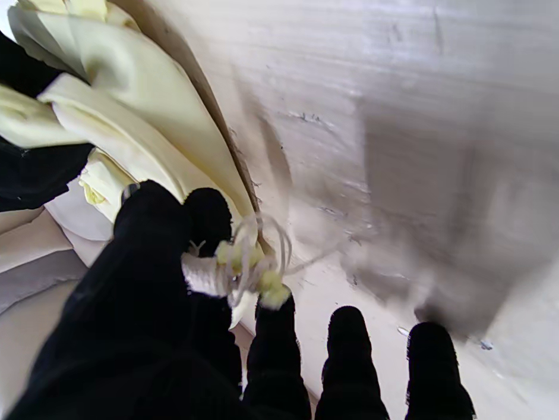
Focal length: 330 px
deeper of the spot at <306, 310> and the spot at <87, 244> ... spot at <87, 244>
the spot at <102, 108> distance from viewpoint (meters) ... 0.17
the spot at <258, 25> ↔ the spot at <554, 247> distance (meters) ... 0.12
